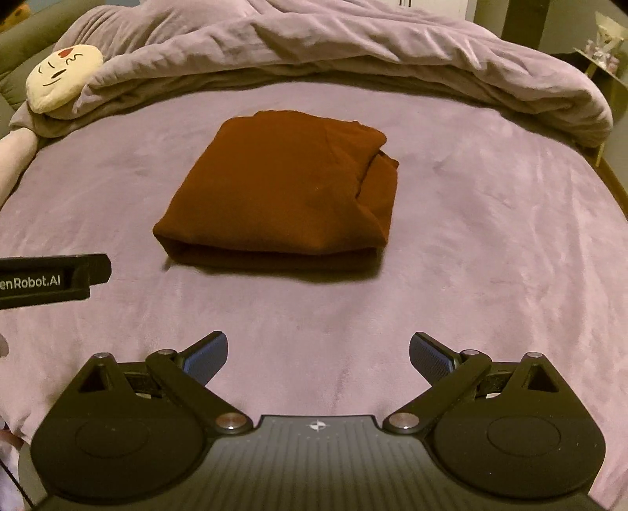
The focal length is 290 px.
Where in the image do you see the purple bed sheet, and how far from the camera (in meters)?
(490,235), 0.291 meters

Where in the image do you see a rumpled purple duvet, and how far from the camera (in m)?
(353, 43), 0.438 m

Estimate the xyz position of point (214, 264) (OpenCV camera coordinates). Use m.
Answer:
(-0.101, -0.002, 0.271)

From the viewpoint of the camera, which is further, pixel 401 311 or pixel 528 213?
pixel 528 213

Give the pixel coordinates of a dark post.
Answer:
[522, 19]

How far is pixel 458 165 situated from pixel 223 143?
31.1 centimetres

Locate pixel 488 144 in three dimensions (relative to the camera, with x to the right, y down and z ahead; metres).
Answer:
(0.278, -0.200, 0.391)

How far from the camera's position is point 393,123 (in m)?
0.424

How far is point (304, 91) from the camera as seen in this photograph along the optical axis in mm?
499

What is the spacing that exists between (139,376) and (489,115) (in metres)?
0.627

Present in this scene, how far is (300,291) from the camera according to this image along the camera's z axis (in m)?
0.258

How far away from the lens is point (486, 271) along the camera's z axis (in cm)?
26.5

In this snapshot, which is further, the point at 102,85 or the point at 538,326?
the point at 102,85

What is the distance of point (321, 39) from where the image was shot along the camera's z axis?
443 millimetres

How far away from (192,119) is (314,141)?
0.317 meters

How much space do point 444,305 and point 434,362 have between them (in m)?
0.159

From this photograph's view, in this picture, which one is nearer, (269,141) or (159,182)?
(269,141)

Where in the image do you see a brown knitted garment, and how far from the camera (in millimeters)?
[283,193], 261 millimeters

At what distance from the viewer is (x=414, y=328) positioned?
235 millimetres

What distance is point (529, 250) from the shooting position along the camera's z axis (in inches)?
10.94

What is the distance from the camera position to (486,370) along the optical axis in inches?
2.99
